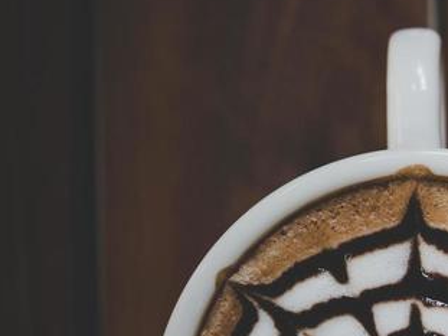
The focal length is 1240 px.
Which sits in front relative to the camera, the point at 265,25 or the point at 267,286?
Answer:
The point at 267,286
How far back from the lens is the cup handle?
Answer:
Approximately 22.7 centimetres
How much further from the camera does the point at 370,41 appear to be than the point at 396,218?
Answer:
Approximately 3.9 centimetres
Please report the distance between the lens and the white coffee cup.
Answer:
Approximately 23.0 centimetres
